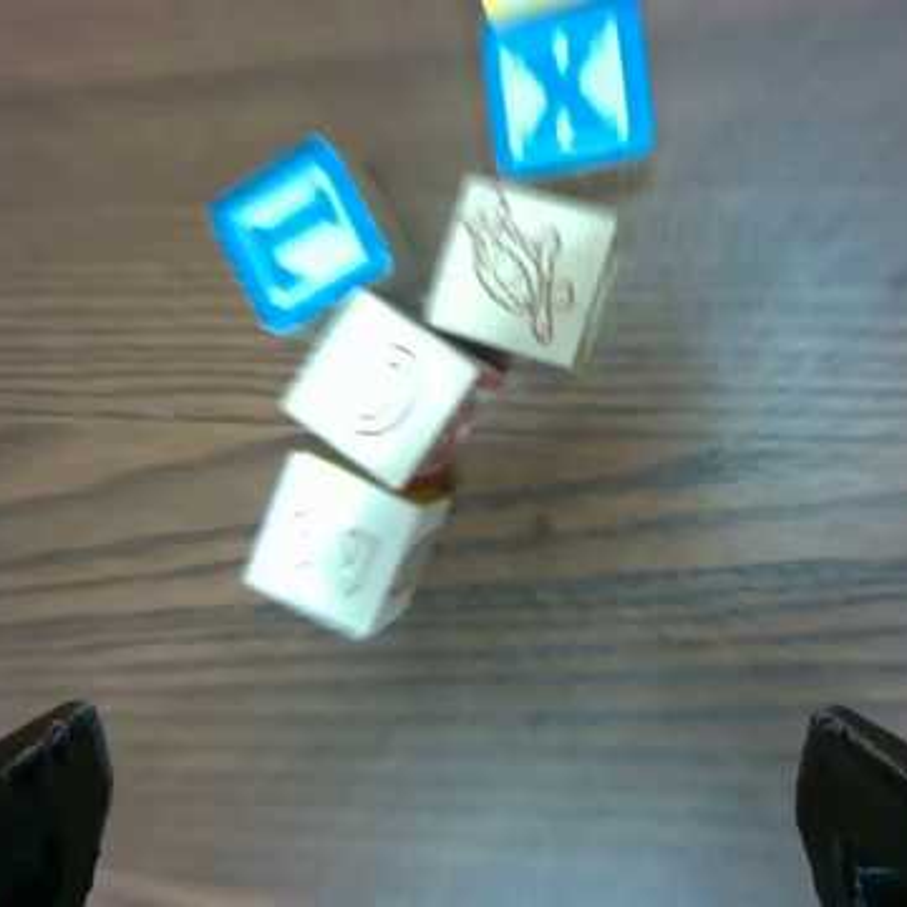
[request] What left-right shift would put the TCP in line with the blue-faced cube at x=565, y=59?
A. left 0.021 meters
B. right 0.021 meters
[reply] B. right 0.021 meters
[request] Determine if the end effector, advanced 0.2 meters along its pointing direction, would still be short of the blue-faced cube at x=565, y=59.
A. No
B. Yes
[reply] A. No
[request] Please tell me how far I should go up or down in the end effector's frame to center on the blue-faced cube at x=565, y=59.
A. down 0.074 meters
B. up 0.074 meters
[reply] B. up 0.074 meters
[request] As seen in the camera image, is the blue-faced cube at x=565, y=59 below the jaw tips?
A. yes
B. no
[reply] B. no
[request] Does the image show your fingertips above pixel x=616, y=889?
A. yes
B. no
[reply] A. yes
